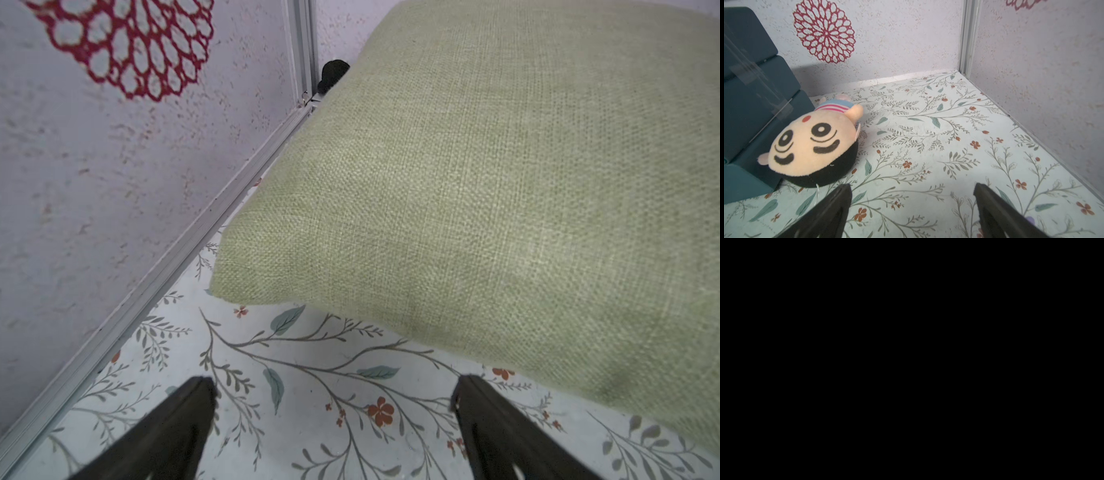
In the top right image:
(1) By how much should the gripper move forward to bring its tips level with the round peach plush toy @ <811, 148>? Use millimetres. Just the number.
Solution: 74
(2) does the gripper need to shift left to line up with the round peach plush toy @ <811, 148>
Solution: Yes
